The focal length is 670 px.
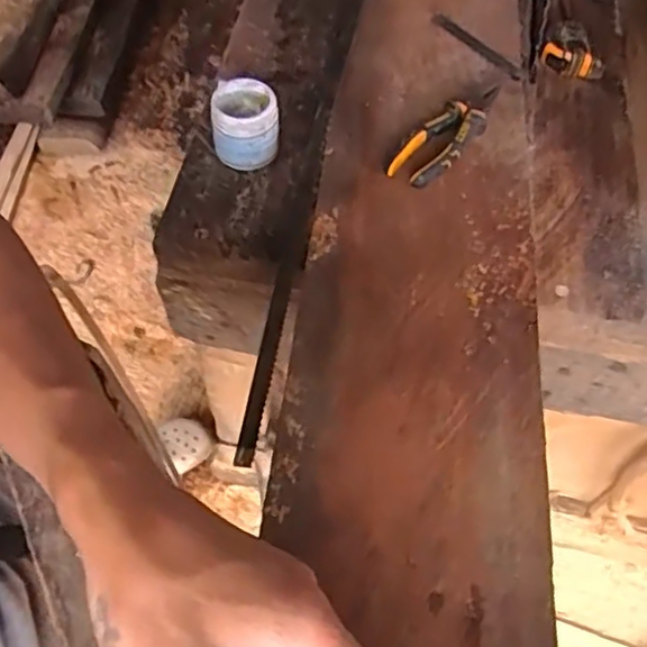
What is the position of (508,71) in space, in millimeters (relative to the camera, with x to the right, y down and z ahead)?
(210, -286, 755)

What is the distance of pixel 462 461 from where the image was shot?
19.68 inches

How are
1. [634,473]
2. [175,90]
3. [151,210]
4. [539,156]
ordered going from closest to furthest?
[539,156] < [634,473] < [151,210] < [175,90]

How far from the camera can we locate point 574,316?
66.4 cm

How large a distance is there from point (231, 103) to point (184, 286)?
0.206 metres

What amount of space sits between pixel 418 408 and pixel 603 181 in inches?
16.27

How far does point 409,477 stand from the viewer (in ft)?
1.615

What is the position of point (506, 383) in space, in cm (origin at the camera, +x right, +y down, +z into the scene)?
(14.6, 4.8, 53.4)

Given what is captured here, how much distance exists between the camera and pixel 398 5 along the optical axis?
81.1 centimetres

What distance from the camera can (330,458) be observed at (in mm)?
499

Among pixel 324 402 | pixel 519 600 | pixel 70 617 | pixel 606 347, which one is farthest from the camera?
pixel 606 347

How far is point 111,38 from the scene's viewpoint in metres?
1.930

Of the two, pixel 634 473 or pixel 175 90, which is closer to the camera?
pixel 634 473

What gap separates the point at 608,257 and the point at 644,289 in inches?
1.91

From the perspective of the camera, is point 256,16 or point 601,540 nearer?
point 256,16

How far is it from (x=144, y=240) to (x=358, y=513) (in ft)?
4.416

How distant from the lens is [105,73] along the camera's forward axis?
1.834 meters

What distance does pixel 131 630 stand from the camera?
231 mm

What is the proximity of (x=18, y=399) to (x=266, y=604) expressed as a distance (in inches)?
5.43

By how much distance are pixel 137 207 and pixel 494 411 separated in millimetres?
1427

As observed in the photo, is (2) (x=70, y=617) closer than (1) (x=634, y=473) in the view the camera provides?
Yes

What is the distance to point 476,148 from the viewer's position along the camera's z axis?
26.90 inches

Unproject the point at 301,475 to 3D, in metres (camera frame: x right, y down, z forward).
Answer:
(-0.016, 0.113, 0.494)
